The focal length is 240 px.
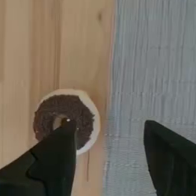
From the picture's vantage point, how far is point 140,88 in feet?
0.577

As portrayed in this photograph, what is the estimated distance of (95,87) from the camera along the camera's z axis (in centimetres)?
18.0

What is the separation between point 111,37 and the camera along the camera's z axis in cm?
17.6

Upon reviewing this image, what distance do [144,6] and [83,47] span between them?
2.07 inches

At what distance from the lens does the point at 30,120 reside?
0.189m

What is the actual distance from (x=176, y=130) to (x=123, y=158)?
4.4 cm

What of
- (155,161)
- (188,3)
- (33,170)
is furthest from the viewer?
(188,3)

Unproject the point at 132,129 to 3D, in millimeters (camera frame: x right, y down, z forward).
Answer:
(25, 23, 179)

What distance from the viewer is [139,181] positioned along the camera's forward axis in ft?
0.598

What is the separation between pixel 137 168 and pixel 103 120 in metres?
0.044

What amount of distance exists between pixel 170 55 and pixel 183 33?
0.018 metres

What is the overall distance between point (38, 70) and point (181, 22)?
0.360ft

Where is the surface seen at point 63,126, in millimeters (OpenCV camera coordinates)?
(-14, 12, 97)

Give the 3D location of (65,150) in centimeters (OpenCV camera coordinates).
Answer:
(-1.0, 1.7, 7.7)

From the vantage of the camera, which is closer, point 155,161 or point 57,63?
point 155,161

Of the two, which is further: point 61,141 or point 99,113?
point 99,113

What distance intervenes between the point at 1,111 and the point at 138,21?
127mm

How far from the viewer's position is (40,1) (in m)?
0.181

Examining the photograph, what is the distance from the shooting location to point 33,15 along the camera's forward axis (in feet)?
0.598

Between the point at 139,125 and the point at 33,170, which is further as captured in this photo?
the point at 139,125

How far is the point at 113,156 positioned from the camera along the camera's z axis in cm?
18.3

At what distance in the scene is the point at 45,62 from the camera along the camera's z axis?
18.3 cm

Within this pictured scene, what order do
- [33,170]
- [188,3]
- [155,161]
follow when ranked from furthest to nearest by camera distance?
[188,3], [155,161], [33,170]
